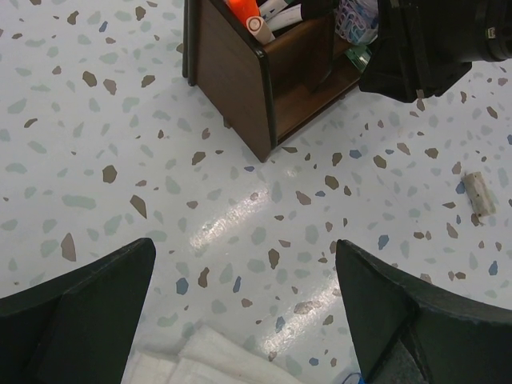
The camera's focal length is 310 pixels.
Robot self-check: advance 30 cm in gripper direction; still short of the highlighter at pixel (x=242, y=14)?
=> nope
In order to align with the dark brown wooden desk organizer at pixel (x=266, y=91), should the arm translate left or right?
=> right
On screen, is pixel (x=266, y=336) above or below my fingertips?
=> below
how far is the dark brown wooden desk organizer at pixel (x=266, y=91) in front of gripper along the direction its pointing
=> around 14.6 cm
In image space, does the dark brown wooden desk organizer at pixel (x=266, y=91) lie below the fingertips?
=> nope
